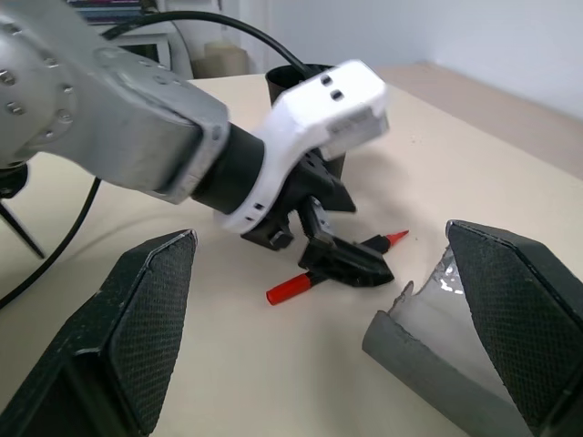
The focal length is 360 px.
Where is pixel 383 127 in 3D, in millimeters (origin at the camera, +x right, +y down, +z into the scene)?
(51, -48, 189)

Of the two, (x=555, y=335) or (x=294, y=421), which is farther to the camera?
(x=294, y=421)

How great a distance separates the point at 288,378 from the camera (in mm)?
201

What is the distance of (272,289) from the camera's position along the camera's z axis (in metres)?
0.245

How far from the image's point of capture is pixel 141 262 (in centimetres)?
7.2

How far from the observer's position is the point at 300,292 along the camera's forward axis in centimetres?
24.9

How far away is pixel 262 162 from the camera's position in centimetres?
19.3

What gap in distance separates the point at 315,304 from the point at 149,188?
13.4 cm

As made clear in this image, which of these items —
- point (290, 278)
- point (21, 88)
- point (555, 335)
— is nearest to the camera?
point (555, 335)

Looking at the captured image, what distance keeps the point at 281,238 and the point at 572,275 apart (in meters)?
0.160

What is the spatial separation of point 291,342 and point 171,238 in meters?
0.154

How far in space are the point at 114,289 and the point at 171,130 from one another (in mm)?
106

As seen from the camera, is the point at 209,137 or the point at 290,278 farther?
the point at 290,278

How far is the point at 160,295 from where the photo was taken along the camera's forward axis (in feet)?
0.246

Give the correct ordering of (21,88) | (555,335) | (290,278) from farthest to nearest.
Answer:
(290,278)
(21,88)
(555,335)

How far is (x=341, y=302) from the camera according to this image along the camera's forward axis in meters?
0.246

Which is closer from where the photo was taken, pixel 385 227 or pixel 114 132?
pixel 114 132

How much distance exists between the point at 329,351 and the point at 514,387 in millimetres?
151

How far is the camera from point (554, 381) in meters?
0.062

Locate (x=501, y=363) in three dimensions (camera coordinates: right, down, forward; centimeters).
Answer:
(4.6, 3.2, 7.7)

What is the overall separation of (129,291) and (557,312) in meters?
0.076

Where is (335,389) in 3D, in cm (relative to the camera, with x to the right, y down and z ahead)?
(2.7, 9.4, 19.7)

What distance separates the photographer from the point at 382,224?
31.7 centimetres
